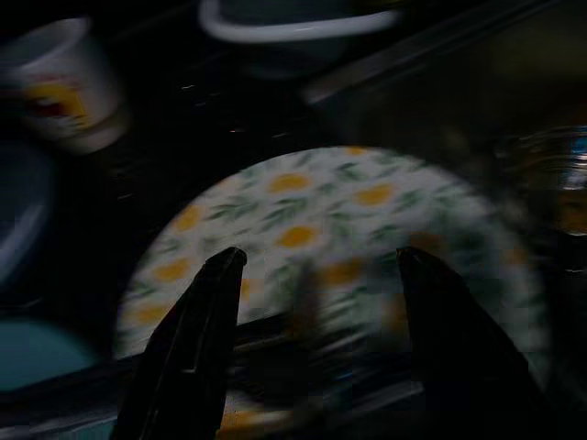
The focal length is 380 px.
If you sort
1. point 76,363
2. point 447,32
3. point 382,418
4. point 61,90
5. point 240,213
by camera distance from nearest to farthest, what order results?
point 382,418 < point 76,363 < point 240,213 < point 61,90 < point 447,32

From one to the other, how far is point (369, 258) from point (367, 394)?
6.5 cm

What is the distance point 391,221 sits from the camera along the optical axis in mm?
197

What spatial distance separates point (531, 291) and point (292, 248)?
0.115 metres

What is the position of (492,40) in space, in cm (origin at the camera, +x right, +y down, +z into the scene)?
(18.8, -16.7, 34.9)

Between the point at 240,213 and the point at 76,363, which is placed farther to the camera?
the point at 240,213

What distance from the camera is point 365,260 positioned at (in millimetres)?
188

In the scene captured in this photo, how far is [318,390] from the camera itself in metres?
0.152

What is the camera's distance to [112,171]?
0.299m

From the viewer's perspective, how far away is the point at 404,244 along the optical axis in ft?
0.614

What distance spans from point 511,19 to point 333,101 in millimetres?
193

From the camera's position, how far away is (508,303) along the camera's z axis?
15.7 centimetres

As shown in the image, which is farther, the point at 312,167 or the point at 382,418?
the point at 312,167

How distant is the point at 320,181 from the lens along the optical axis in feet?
0.746

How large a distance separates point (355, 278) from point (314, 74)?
0.664 feet

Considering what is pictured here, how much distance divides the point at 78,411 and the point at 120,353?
0.104ft

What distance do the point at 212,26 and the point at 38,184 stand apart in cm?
18.7

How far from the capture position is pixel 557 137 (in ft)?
1.432

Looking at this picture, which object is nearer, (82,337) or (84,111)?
(82,337)

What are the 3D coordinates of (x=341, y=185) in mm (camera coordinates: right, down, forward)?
(27, -18, 221)

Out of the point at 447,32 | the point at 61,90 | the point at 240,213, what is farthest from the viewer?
the point at 447,32

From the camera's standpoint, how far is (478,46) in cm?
34.7

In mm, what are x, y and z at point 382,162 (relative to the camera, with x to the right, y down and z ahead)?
(51, -32, 219)
